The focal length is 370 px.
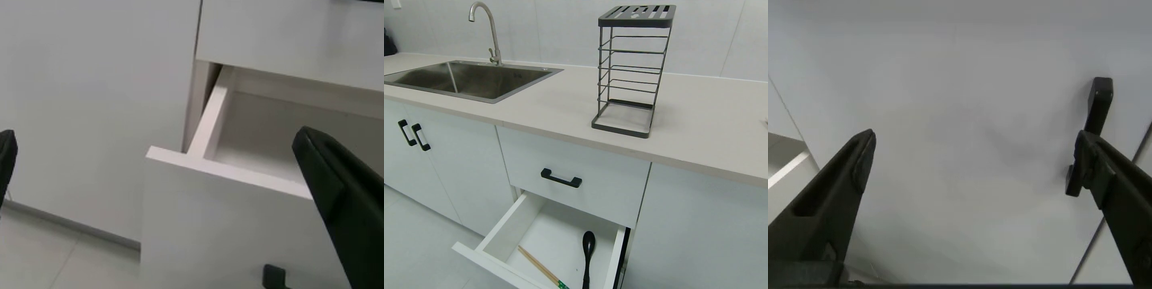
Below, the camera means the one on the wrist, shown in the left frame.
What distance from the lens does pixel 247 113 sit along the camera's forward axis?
0.708m

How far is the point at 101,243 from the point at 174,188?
1.811 feet

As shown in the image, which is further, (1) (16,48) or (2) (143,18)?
(1) (16,48)

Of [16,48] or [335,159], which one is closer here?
[335,159]

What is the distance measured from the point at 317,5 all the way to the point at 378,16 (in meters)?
0.062

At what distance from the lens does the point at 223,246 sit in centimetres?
39.9

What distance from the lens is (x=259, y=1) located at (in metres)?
0.447

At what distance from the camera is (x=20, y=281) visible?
2.450 feet

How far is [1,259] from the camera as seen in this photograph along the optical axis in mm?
774

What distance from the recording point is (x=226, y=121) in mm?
686

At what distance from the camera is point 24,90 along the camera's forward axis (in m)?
0.593

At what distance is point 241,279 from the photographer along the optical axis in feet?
1.414

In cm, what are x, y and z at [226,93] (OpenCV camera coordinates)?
(4.5, -6.9, 52.1)

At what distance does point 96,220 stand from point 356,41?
0.550m

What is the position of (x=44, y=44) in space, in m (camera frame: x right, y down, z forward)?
(-0.223, -0.151, 0.535)

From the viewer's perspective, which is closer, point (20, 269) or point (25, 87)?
point (25, 87)

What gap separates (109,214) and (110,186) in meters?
0.076

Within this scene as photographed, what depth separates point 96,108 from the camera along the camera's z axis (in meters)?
0.582

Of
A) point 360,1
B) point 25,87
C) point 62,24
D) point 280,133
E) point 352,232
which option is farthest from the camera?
point 280,133

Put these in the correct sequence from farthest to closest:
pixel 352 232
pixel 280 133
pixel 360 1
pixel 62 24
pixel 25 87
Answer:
pixel 280 133 > pixel 25 87 > pixel 62 24 > pixel 360 1 > pixel 352 232

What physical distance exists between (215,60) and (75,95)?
0.756 ft

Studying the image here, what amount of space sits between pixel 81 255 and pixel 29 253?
12.2 centimetres

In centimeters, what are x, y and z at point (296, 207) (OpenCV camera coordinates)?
(9.0, 5.6, 34.1)
